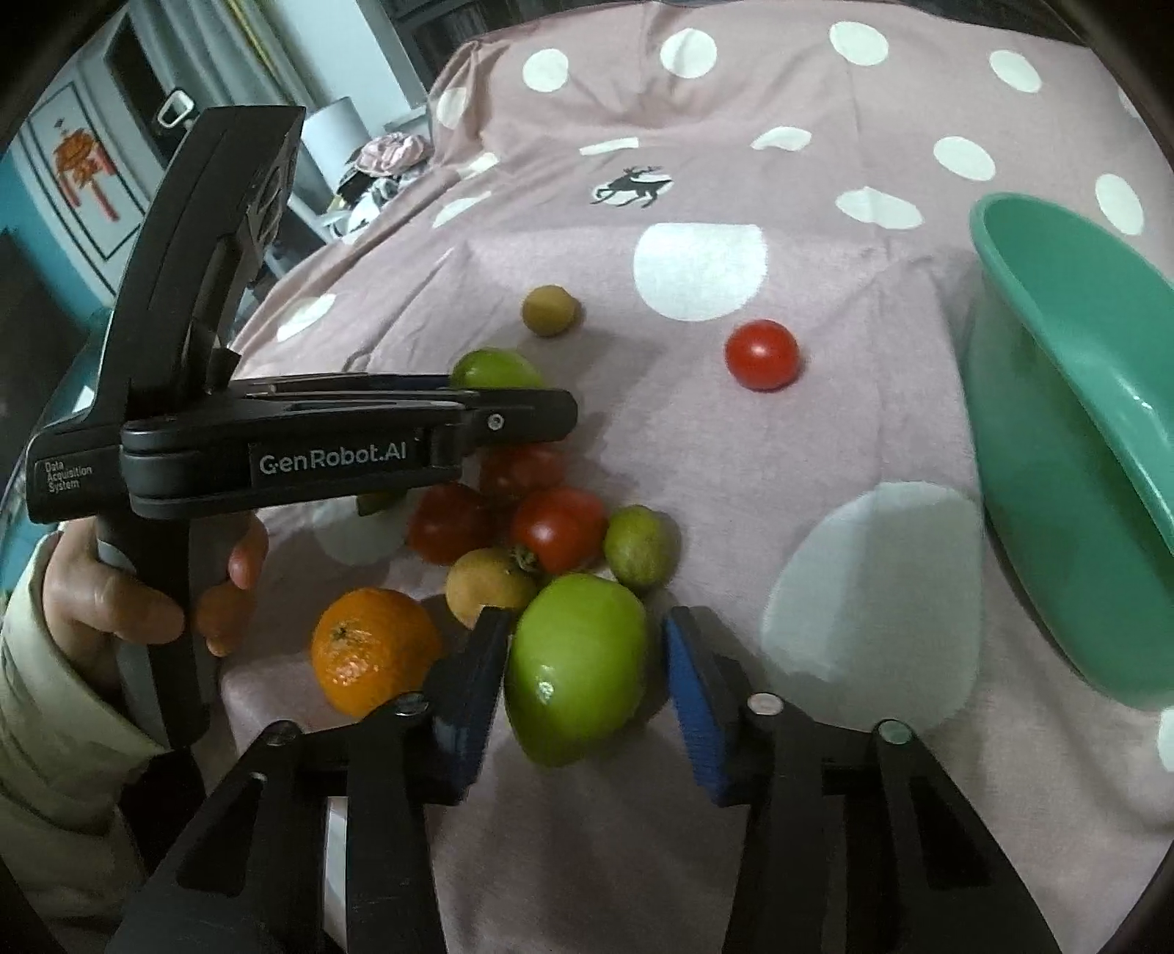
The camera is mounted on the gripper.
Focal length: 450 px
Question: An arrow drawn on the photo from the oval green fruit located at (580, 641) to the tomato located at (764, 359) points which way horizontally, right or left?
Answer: right

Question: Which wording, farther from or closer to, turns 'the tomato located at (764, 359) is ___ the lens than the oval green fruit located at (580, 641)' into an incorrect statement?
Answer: closer to

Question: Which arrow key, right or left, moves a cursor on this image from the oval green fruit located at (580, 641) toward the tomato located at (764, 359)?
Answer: right

